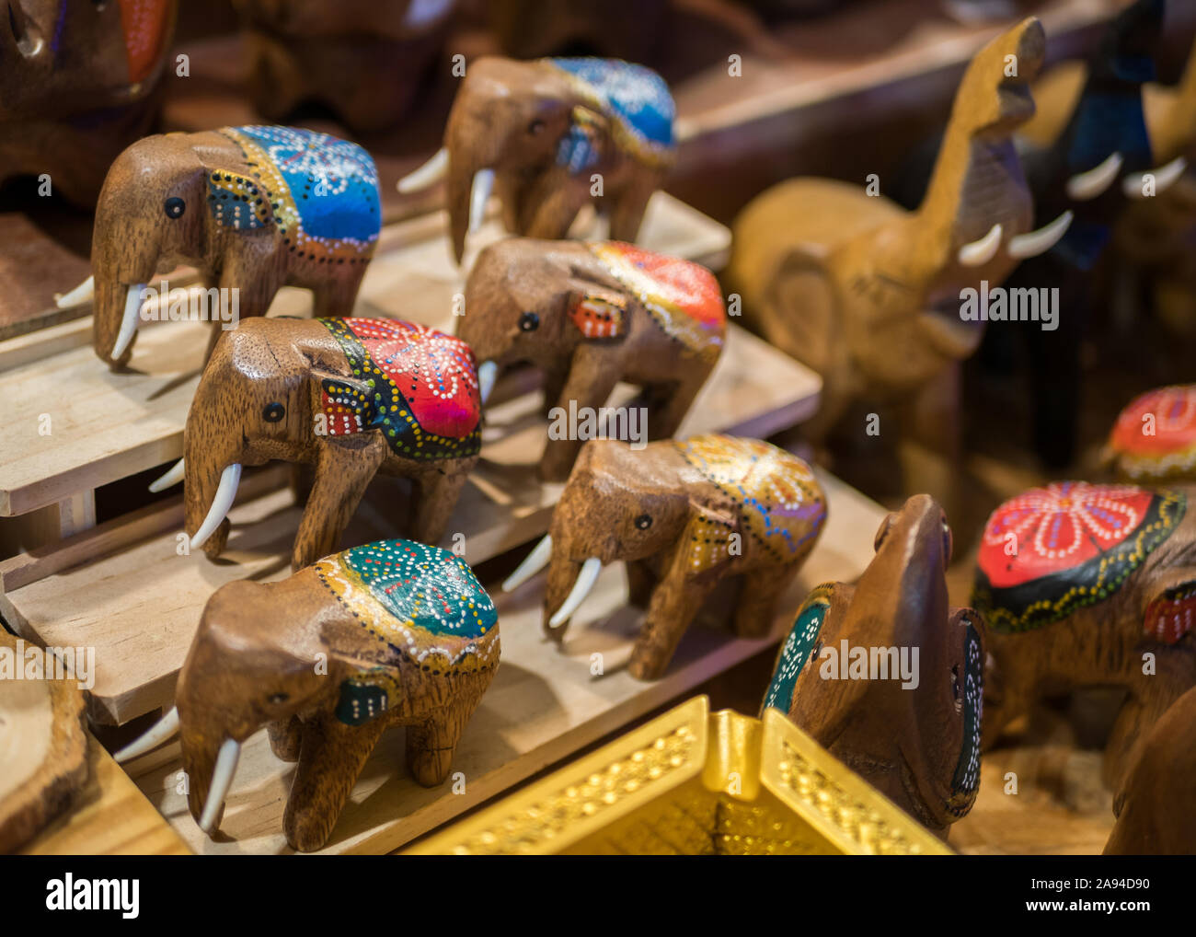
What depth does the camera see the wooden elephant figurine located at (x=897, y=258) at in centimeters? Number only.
54.8

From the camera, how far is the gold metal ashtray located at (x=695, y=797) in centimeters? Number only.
40.5

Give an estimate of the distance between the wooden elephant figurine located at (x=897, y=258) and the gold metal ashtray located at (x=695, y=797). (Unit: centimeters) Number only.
19.5

